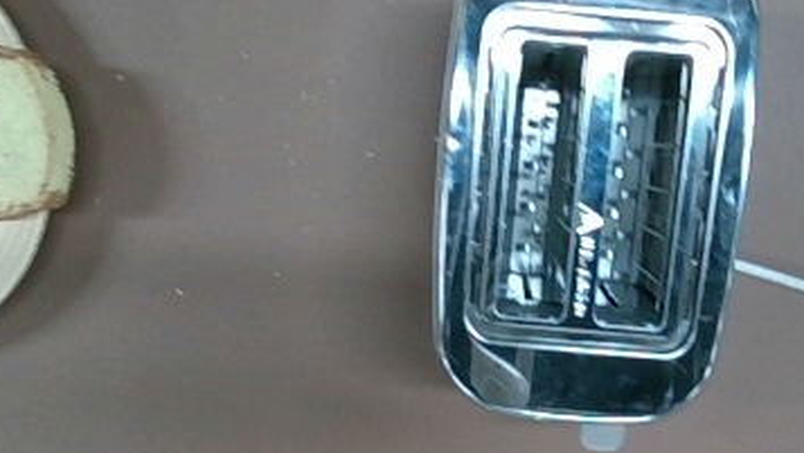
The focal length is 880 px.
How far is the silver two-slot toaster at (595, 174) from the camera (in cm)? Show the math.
Real span ≈ 15.4 cm
Endpoints: (441, 161), (743, 188)
Apparent span = √((743 − 441)² + (188 − 161)²) = 303 px
Distance from the camera = focal length × real span / apparent span = 880 × 15.4 / 303 = 44.7 cm
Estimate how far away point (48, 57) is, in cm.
60.7
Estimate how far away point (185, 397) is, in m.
0.65
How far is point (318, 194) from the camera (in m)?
0.62
